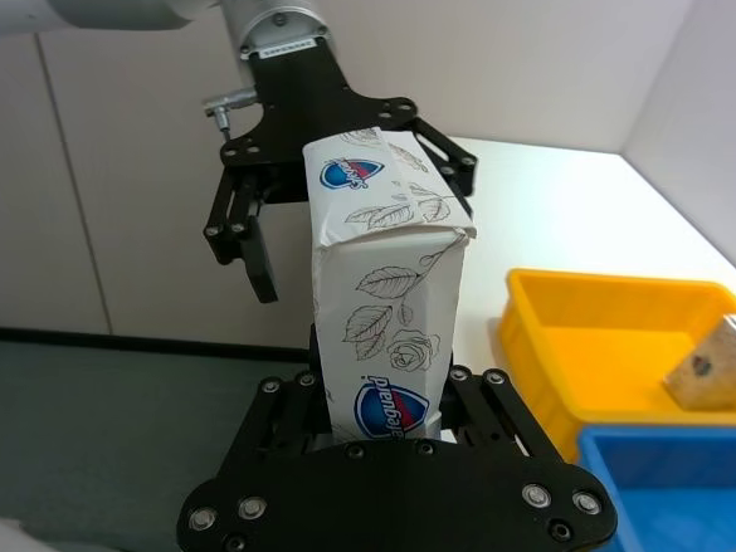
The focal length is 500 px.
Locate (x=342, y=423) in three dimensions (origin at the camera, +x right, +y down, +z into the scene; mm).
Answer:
(-7, 41, 138)

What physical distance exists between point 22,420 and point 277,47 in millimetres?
1209

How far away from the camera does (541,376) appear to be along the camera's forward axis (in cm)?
41.8

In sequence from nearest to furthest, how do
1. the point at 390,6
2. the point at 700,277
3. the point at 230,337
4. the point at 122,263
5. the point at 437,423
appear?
the point at 437,423 < the point at 700,277 < the point at 390,6 < the point at 122,263 < the point at 230,337

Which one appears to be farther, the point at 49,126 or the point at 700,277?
the point at 49,126

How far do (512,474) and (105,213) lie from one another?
109.1 centimetres

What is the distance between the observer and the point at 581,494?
107mm

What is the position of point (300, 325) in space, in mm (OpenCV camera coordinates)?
(-169, 122, 1226)

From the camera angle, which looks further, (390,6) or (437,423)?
(390,6)

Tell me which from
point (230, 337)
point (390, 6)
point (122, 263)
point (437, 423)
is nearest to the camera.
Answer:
point (437, 423)

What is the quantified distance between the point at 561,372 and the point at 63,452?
1.088m

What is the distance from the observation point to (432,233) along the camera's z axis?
4.11 inches

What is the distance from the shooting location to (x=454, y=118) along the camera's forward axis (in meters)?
0.936

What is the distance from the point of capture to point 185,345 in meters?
1.267

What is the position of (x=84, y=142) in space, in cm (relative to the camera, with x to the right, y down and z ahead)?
(-53.2, -25.1, 91.8)

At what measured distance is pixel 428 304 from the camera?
0.371 ft

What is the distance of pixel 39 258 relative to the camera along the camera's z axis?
3.578 feet

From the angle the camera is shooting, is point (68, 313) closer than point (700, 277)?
No

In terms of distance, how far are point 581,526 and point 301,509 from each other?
5.7 cm

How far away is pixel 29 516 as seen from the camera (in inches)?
37.05

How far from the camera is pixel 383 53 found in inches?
34.01

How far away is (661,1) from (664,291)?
562 mm

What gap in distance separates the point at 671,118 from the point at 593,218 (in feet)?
0.841
